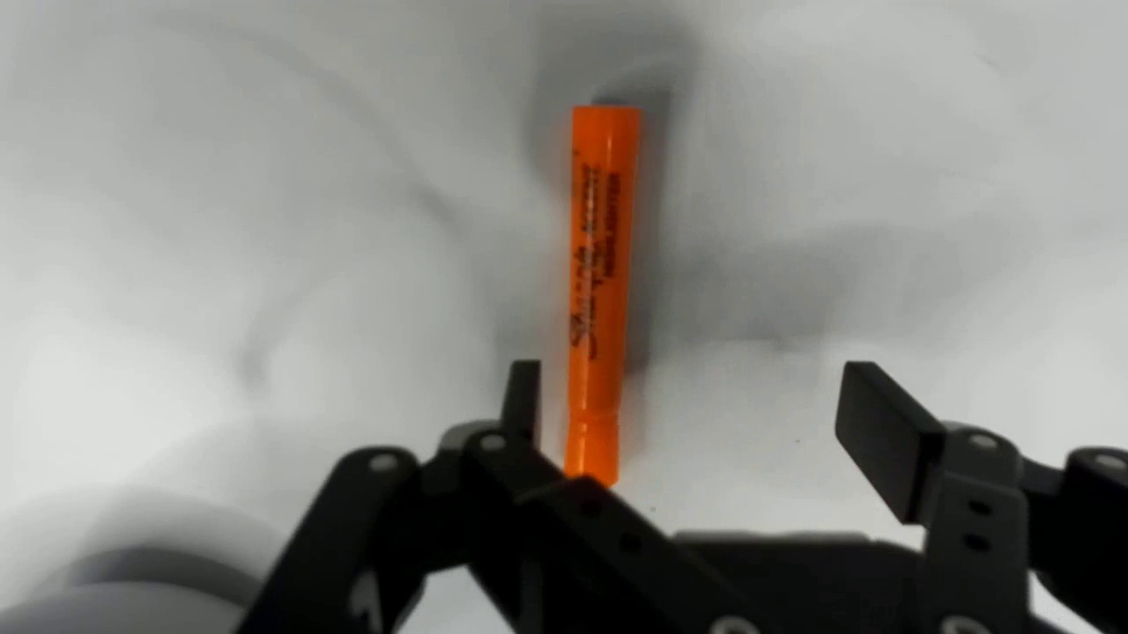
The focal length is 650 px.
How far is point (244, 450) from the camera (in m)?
0.231
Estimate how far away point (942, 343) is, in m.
0.203
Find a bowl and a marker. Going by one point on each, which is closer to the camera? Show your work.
Bowl: at (133, 608), depth ≈ 21.0 cm
Marker: at (604, 265), depth ≈ 18.8 cm
Compare the depths: 18.8 < 21.0
Closer: marker
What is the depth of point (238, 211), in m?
0.203
